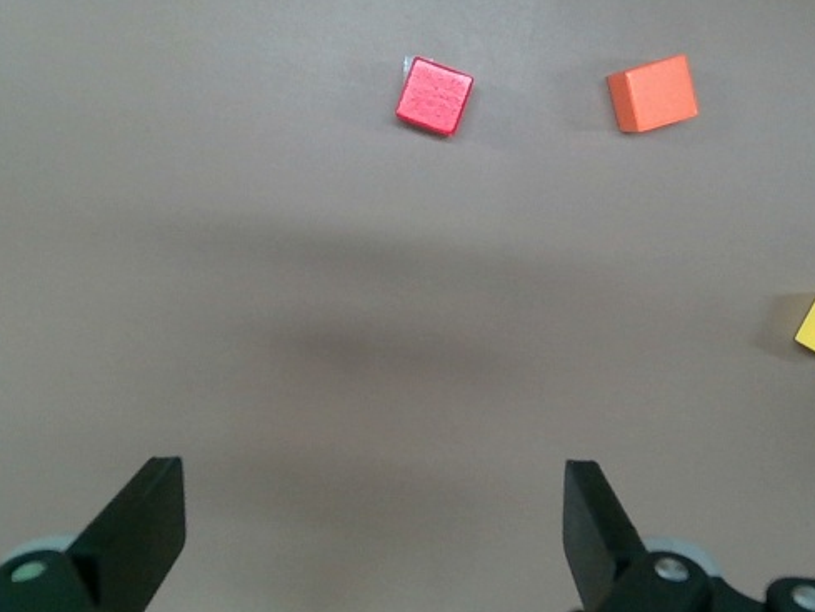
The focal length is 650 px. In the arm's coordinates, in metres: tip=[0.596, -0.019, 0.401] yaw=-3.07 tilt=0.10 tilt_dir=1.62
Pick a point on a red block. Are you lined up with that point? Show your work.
Red block: at (435, 94)
Spot straight below the gripper: (405, 215)
Offset right in the image ≈ 0.026 m
Offset up in the image ≈ 0.103 m
Image right, in the arm's axes = (cos(yaw), sin(yaw)) = (cos(-3.07), sin(-3.07)) = (-0.997, -0.072)
Image up, in the arm's axes = (-sin(yaw), cos(yaw)) = (0.072, -0.997)
Move = offset right × image right + offset up × image up = 0.026 × (-0.997, -0.072) + 0.103 × (0.072, -0.997) = (-0.019, -0.105) m
Goal = tip + move = (0.596, -0.019) + (-0.019, -0.105) = (0.577, -0.124) m
Distance to move = √((-0.019)² + (-0.105)²) = 0.107 m
Lined up (within 0.02 m)? 0.107 ≥ 0.02, so no
